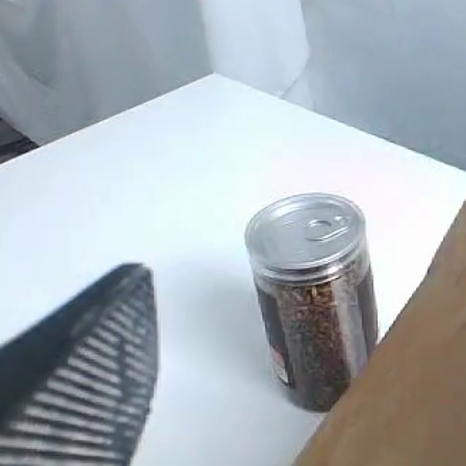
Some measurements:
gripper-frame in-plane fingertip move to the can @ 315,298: Left by 0.2 in / down by 5.6 in.
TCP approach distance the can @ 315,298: 9.7 in.
